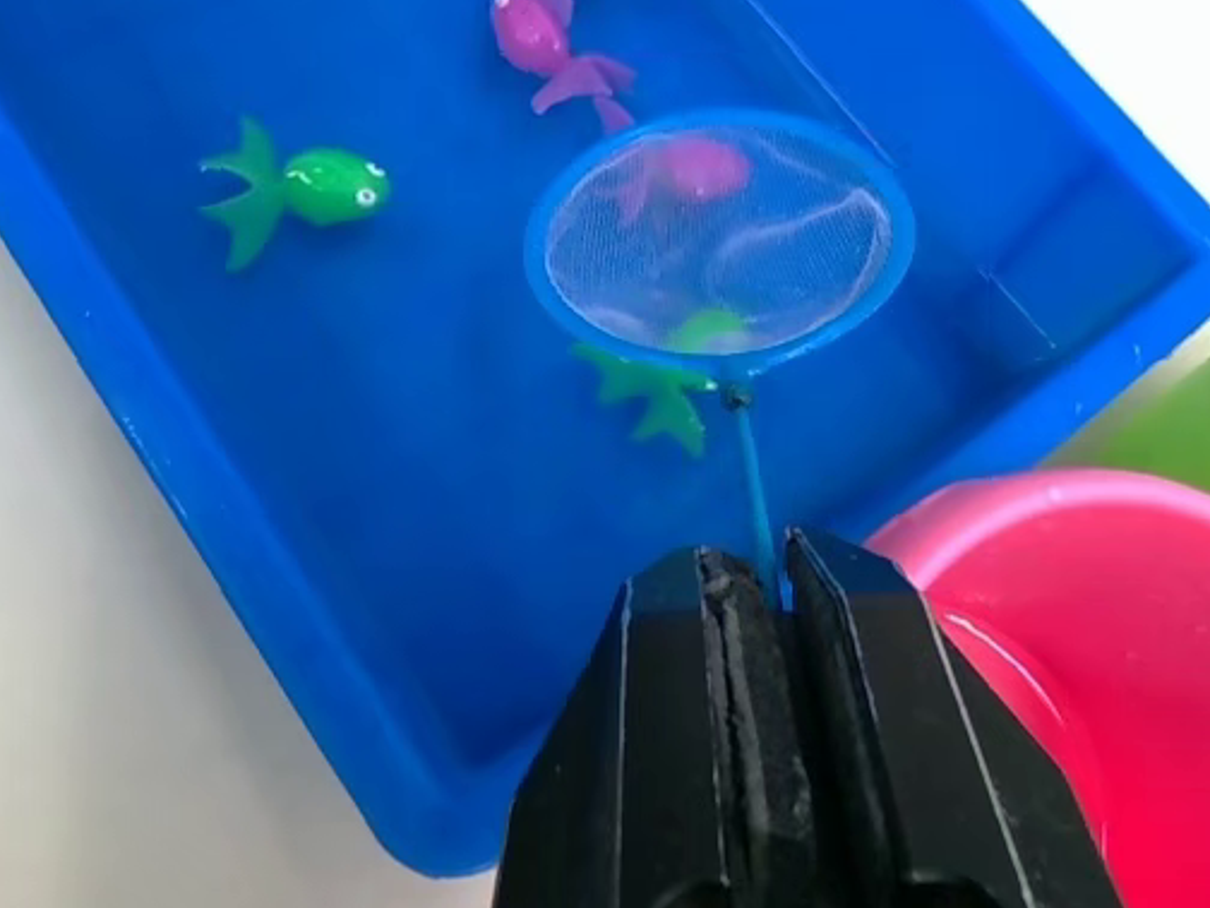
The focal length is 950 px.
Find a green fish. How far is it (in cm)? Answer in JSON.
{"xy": [327, 186], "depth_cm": 21.4}
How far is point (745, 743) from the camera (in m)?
0.064
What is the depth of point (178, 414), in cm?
14.4
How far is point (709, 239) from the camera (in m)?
0.192
